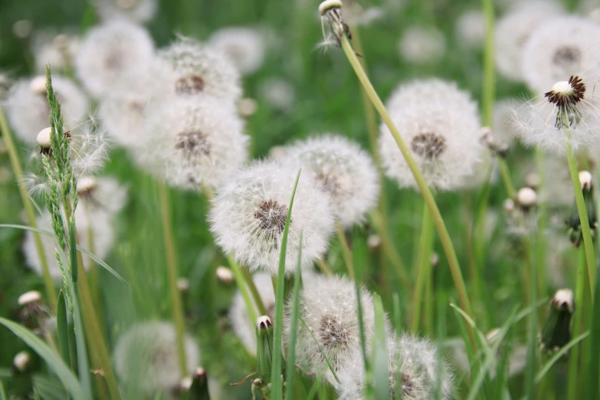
Question: distance from the green grass blade near (280, 304) to the fluffy dandelion ball near (267, 217)? Round it.
Answer: About 4 centimeters.

Question: What's the camera's distance to the fluffy dandelion ball near (267, 217)? Round it.
Answer: About 32 centimeters.

Question: What's the distance from my viewpoint to the green grass blade near (280, 304)? Round it.
Answer: About 29 centimeters.

Question: Of the point at (334, 309) and the point at (313, 156), which sits deeper in the scene?
Answer: The point at (313, 156).

Question: How far does the camera sit from the point at (569, 31)? Round it.
Answer: About 42 centimeters.

Question: Are the camera and the point at (231, 135) separated by more than 21 centimeters? Return a boolean.
Answer: True

Question: How far is the point at (231, 135) located from the point at (334, 309)? Round it.
Answer: About 9 centimeters.

